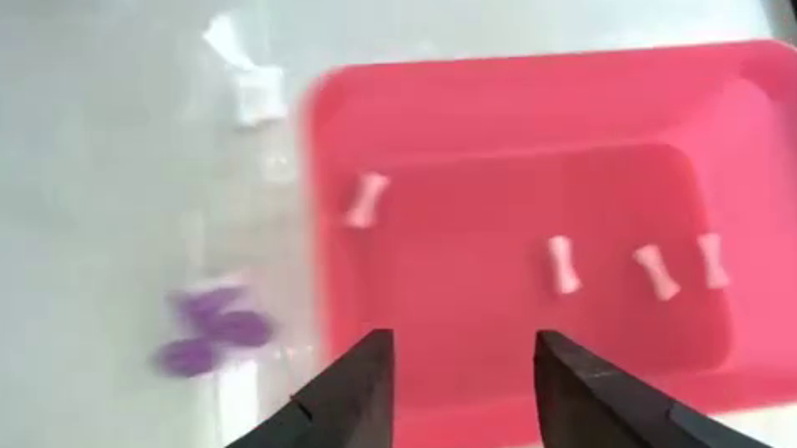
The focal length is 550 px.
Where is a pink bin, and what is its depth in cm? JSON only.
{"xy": [623, 151], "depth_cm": 25.2}
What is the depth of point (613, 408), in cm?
7.4
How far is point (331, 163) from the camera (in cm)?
20.8
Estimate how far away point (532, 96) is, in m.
0.204
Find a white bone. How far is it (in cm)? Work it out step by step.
Location: (650, 257)
Edges: (643, 248), (672, 297)
Size in pixels = √((672 − 643)² + (297 − 248)²) = 57 px
True size ≈ 2.5 cm
Depth = focal length × true size ÷ size in pixels = 550 × 2.5 ÷ 57 = 24.1 cm
